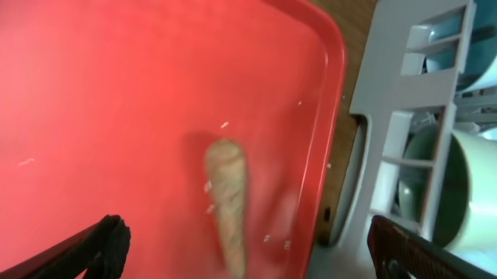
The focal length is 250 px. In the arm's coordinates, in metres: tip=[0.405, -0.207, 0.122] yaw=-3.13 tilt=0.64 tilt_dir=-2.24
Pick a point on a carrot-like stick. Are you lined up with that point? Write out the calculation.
Carrot-like stick: pixel (225, 157)
Going straight down, the gripper lands at: (181, 183)
Offset right in the image ≈ 0.027 m
Offset up in the image ≈ 0.023 m
Image right, in the arm's axes = (cos(yaw), sin(yaw)) = (cos(-3.13), sin(-3.13)) = (-1.000, -0.012)
Image up, in the arm's axes = (-sin(yaw), cos(yaw)) = (0.012, -1.000)
Move = offset right * image right + offset up * image up = 0.027 * (-1.000, -0.012) + 0.023 * (0.012, -1.000) = (-0.027, -0.023) m
Goal = tip + move = (0.405, -0.207) + (-0.027, -0.023) = (0.378, -0.230) m
Distance to move = sqrt((-0.027)^2 + (-0.023)^2) = 0.035 m
Lined up (within 0.02 m)? 0.035 >= 0.02, so no
